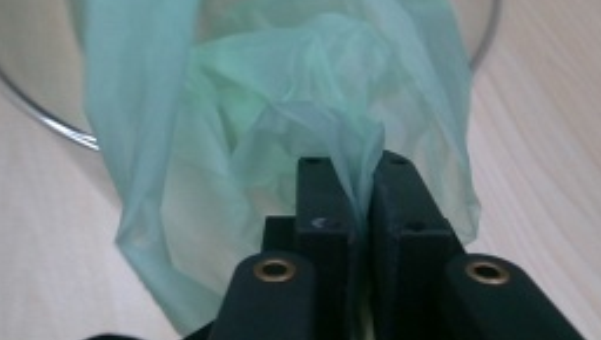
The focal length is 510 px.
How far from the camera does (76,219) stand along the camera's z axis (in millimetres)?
273

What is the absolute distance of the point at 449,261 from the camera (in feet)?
0.245

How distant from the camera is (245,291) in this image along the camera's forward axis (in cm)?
6.8

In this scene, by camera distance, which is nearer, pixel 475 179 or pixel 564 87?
pixel 475 179

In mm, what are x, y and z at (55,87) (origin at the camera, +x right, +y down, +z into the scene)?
(-149, -50, 307)

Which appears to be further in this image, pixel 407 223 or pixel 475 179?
pixel 475 179

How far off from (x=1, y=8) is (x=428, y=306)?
35.4cm

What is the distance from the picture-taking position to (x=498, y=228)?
29.6 cm

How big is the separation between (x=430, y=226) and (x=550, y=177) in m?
0.271

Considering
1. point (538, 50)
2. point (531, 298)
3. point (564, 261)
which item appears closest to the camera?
point (531, 298)

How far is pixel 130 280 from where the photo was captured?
263 mm

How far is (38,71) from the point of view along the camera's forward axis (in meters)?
0.311

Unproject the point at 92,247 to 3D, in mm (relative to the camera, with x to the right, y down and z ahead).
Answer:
(-109, 40, 268)

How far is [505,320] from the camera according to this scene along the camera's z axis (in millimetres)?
61

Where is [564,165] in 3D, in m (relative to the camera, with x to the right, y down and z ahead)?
(0.166, -0.003, 0.319)

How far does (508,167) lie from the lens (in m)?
0.314

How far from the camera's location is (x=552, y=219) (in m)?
0.302

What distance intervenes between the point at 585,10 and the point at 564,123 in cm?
11.2

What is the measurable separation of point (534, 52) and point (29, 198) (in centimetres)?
33.7

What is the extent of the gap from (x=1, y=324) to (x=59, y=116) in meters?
0.118

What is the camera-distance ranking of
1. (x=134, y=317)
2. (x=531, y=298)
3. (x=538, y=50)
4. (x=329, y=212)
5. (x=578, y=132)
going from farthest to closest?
(x=538, y=50) > (x=578, y=132) > (x=134, y=317) > (x=329, y=212) > (x=531, y=298)

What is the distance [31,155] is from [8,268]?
64mm

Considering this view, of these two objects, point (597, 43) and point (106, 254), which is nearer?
point (106, 254)
